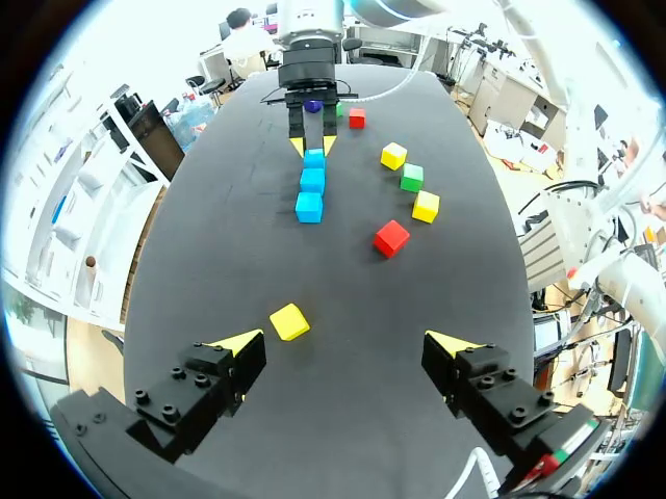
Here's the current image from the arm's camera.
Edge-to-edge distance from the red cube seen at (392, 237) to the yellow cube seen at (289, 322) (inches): 4.8 inches
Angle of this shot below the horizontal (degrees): 66 deg
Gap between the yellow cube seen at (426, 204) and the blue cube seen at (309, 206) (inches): 4.8 inches
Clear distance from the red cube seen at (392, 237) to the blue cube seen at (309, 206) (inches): 2.9 inches
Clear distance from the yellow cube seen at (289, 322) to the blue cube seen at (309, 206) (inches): 4.6 inches
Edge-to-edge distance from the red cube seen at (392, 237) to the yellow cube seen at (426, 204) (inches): 1.6 inches
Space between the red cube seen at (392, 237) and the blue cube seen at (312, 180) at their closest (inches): 4.0 inches
